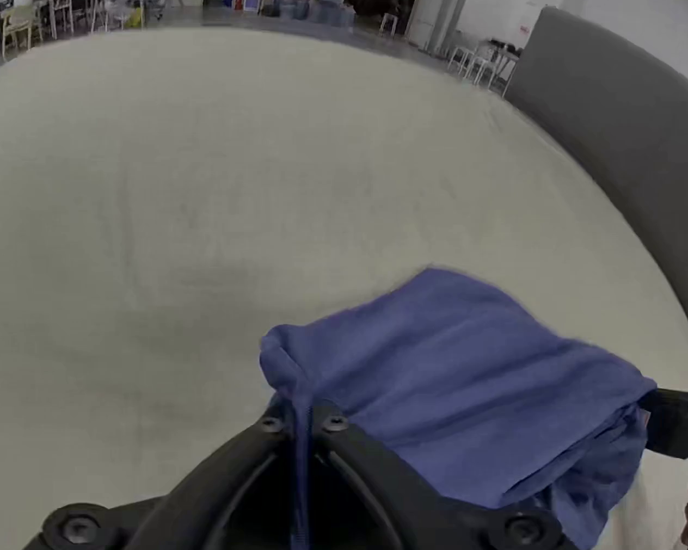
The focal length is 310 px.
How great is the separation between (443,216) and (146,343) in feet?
1.03

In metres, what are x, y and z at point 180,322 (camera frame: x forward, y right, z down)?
(0.180, -0.105, 0.032)

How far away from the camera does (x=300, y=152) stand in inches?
13.29

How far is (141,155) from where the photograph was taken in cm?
26.5

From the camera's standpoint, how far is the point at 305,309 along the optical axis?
0.708 feet

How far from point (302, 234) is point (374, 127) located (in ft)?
0.91

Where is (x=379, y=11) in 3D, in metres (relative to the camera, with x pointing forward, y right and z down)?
(5.250, 1.030, -5.813)

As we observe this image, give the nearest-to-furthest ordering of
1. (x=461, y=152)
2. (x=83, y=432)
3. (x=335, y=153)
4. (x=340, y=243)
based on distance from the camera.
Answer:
(x=83, y=432) → (x=340, y=243) → (x=335, y=153) → (x=461, y=152)

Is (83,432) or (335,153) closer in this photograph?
(83,432)

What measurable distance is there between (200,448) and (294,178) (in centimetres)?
25.5

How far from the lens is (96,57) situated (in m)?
0.45

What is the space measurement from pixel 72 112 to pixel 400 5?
7.71 m

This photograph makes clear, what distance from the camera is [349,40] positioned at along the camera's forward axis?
12.706 ft

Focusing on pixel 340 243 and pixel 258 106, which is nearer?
pixel 340 243

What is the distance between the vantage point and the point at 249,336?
0.19m

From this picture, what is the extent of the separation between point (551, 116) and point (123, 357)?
1362 mm

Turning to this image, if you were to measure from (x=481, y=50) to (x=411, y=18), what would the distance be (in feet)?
5.58

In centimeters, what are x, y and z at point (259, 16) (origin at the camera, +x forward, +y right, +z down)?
(400.1, -127.4, -450.6)

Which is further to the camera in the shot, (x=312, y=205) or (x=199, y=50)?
(x=199, y=50)

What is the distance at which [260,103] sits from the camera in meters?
0.40

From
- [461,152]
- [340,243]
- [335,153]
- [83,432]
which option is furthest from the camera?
[461,152]

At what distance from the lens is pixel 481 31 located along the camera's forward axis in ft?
17.55

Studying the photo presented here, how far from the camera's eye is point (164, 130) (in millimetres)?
303
